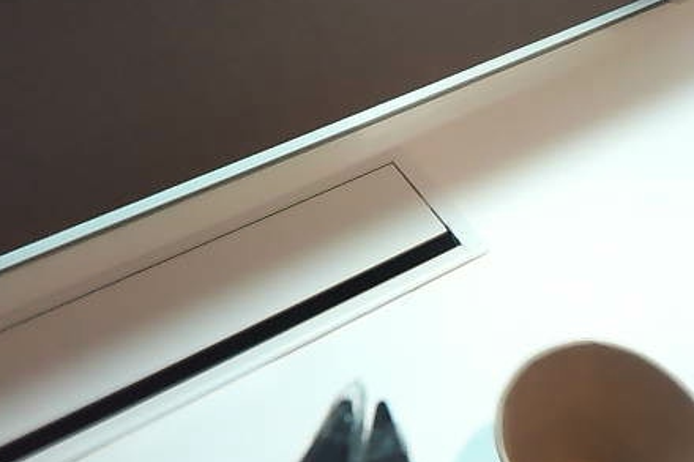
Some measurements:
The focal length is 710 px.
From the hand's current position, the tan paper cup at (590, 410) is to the right.
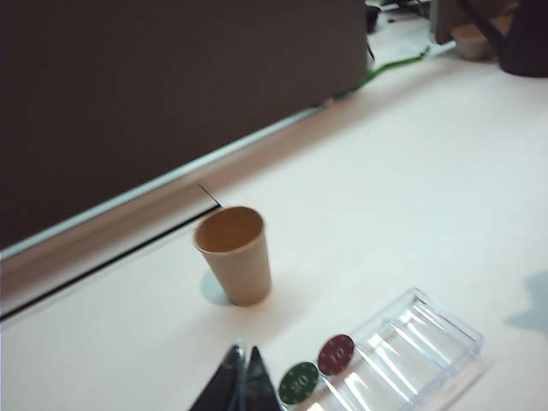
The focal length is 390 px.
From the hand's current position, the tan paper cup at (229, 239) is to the left.
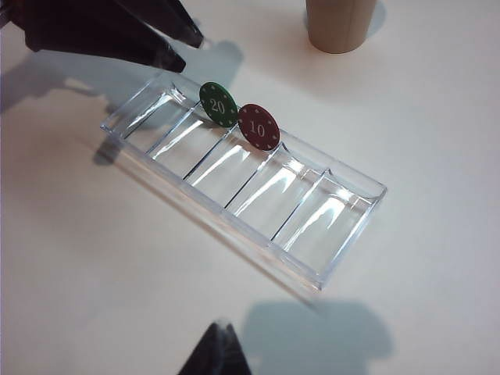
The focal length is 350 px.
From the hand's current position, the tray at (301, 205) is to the right.
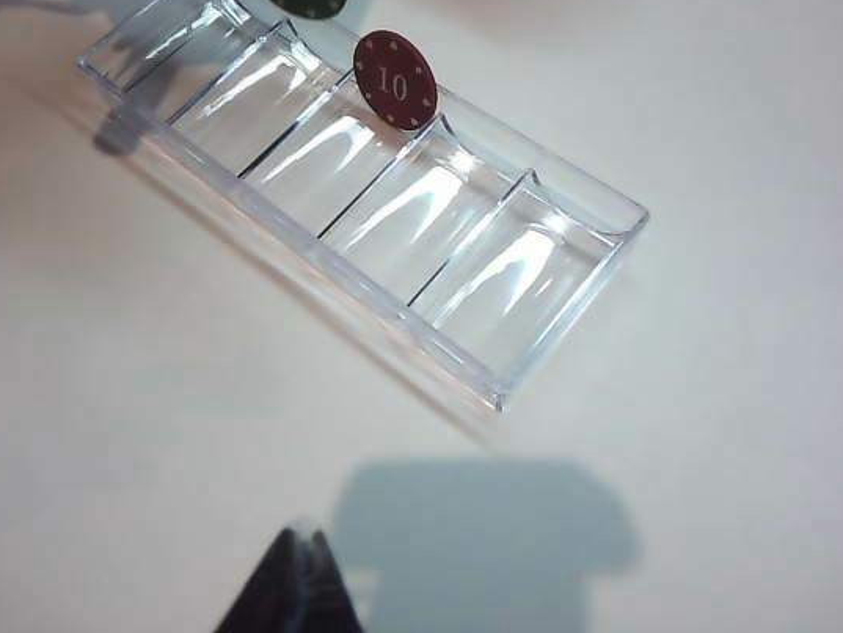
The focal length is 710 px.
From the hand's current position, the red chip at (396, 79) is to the right.
